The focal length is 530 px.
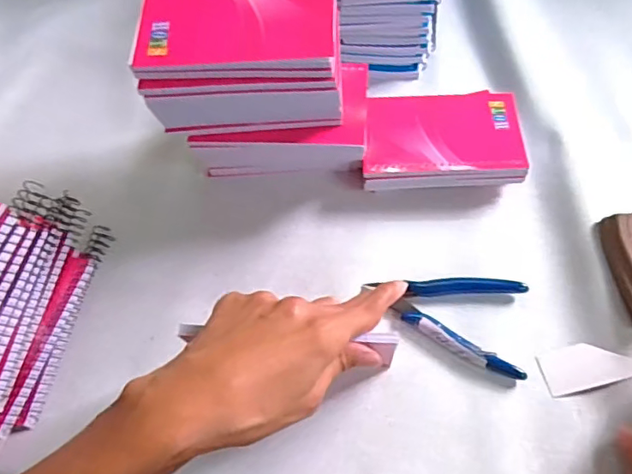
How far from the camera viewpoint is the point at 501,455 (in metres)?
0.349

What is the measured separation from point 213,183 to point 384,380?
0.224 meters

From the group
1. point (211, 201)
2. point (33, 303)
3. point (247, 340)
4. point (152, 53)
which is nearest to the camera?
point (247, 340)

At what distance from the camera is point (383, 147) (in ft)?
1.429

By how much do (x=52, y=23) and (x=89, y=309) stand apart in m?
0.355

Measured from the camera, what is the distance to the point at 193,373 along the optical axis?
26.3 cm

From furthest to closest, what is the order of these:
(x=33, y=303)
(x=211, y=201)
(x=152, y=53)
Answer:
(x=211, y=201) → (x=33, y=303) → (x=152, y=53)

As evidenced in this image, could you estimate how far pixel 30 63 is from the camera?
1.834 ft

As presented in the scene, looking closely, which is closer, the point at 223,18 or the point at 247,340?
the point at 247,340

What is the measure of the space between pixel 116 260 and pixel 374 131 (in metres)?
0.239

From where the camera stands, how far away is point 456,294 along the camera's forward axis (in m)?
0.407

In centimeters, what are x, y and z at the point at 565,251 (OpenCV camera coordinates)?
(19.6, 1.1, 41.0)

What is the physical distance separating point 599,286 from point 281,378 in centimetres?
26.2

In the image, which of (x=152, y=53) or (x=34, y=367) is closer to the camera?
(x=152, y=53)

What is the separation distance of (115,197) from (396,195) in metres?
0.247

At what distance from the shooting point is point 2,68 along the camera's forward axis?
0.555 m

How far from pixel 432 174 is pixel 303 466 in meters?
0.238

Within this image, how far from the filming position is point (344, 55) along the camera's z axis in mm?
501

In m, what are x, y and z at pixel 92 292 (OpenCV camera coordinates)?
(-0.176, 0.044, 0.426)

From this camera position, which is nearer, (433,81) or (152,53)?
(152,53)

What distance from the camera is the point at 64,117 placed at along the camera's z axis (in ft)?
1.755

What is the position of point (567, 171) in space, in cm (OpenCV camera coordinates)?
(21.3, -5.5, 44.0)

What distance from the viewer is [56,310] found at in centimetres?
40.8
